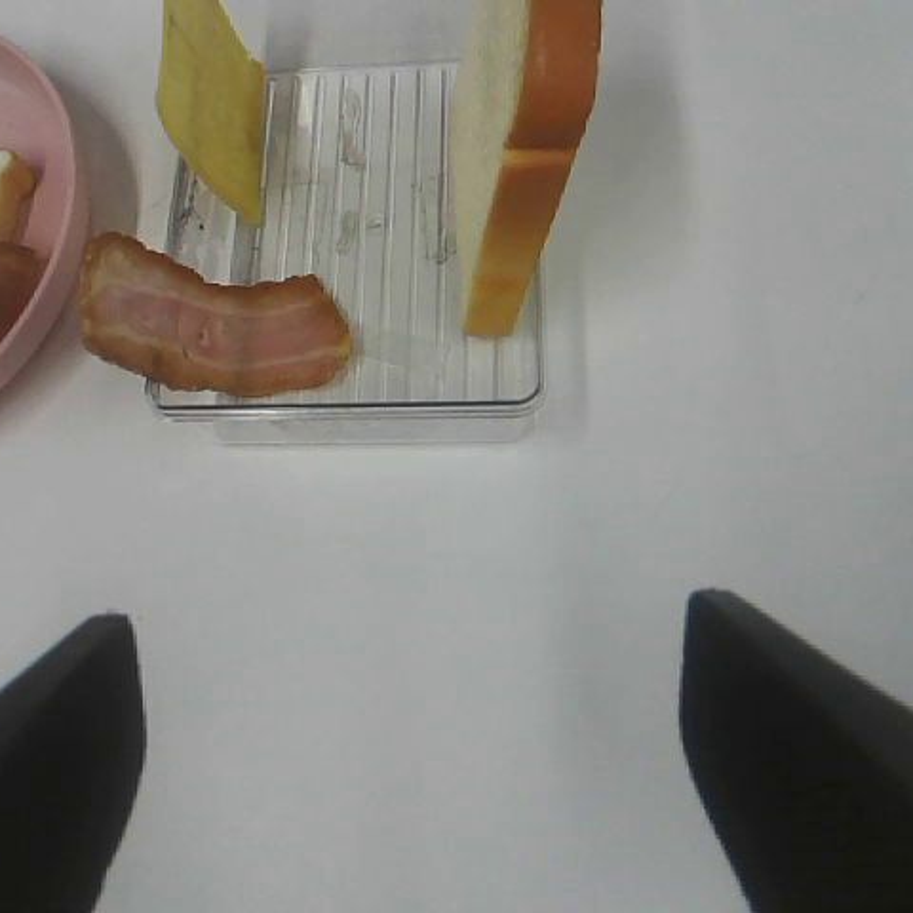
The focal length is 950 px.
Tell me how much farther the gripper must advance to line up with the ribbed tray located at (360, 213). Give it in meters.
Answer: 0.300 meters
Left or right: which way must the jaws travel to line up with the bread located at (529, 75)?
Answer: Right
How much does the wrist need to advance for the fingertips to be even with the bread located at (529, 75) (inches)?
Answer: 6.6 inches
